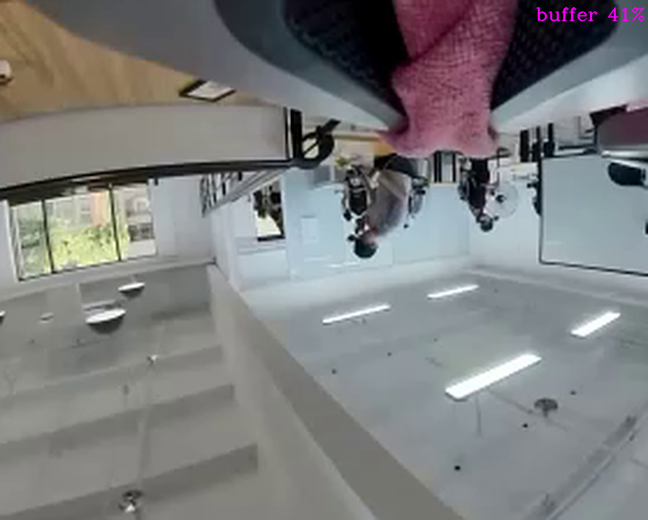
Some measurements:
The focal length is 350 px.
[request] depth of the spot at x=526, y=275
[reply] That's 5.51 m.
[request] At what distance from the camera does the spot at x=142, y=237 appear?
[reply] Close to 6.42 m.
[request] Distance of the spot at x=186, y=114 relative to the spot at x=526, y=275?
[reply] Estimated: 5.86 m.
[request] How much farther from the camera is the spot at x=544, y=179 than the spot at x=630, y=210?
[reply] The spot at x=544, y=179 is farther by 0.65 m.
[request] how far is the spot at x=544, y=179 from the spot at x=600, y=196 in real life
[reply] Around 0.52 m.
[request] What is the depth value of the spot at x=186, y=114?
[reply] 1.42 m from the camera.
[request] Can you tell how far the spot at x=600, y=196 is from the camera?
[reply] I'd say 2.00 m.
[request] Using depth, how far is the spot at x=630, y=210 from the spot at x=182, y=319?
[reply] I get 7.27 m.
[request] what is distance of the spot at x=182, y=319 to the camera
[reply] Estimated at 7.00 m.
